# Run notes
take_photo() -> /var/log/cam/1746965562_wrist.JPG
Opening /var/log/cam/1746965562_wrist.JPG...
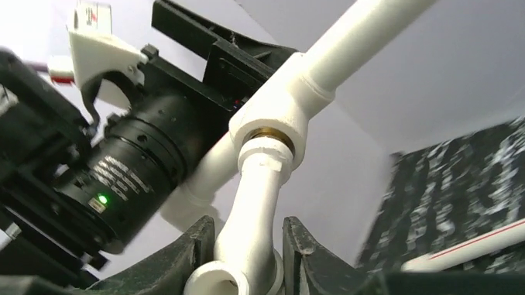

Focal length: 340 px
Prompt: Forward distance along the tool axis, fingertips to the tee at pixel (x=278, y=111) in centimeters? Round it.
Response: Roughly 5 cm.

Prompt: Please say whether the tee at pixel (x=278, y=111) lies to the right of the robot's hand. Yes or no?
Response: Yes

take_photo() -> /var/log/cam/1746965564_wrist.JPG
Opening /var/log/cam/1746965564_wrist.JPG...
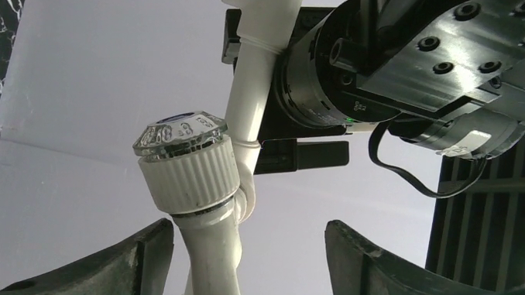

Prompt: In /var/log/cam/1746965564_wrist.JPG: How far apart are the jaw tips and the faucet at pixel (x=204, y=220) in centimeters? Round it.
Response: The fingertips are 2 cm from the faucet at pixel (x=204, y=220).

